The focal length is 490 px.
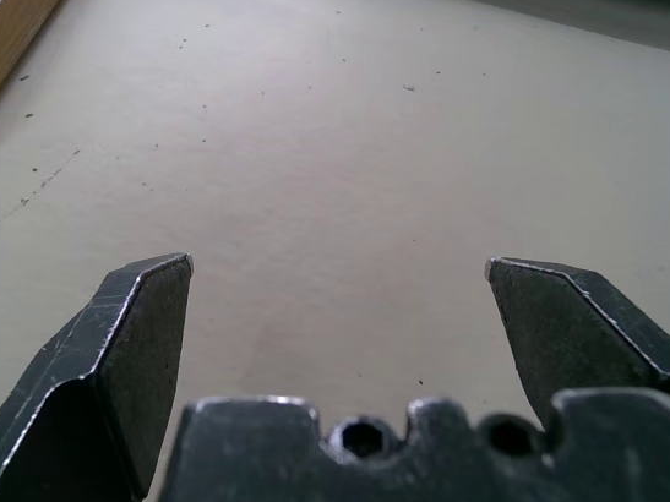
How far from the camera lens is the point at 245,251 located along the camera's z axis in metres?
0.16

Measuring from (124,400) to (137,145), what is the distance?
147 mm

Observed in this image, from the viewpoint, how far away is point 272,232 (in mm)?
163

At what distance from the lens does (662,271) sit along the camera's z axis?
155 millimetres

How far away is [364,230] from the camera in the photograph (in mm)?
164

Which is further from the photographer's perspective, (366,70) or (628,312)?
(366,70)

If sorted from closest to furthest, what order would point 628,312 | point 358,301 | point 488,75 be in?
1. point 628,312
2. point 358,301
3. point 488,75

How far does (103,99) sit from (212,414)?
19.0 cm

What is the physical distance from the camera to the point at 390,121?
0.655ft

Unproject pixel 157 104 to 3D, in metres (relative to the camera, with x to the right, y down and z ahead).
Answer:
(-0.075, -0.062, 0.201)

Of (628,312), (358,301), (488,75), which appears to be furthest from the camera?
(488,75)

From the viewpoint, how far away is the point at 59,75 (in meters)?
0.21

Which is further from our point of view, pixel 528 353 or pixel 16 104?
pixel 16 104

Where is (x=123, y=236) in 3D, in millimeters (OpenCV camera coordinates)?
(-71, -5, 158)

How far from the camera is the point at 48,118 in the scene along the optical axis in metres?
0.19

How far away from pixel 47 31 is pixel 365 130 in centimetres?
16.8

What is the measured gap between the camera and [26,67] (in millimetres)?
211

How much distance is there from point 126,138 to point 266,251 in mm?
81

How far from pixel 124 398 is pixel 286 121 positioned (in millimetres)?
155

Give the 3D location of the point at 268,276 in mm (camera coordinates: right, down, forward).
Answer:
(-21, 8, 152)

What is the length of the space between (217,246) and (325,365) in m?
0.06

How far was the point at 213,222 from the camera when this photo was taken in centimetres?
16.4

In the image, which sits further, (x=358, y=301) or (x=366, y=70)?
(x=366, y=70)
